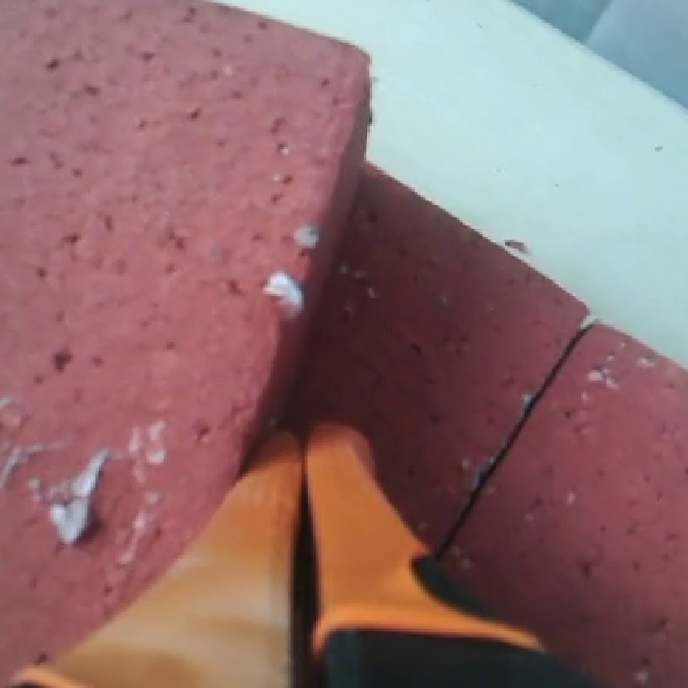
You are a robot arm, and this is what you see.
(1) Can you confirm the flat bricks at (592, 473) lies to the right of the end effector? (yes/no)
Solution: yes
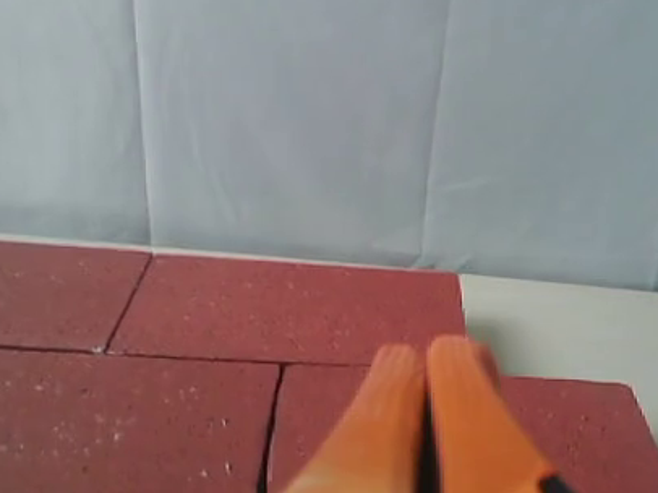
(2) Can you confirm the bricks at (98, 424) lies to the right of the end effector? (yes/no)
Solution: no
